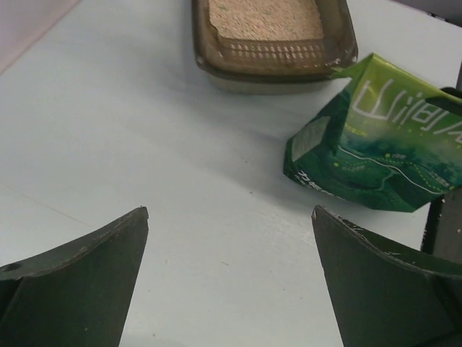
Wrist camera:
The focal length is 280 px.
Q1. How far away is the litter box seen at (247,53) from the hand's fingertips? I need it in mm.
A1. 330 mm

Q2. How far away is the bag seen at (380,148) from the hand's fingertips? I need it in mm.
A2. 217 mm

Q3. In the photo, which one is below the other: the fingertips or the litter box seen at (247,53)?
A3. the fingertips

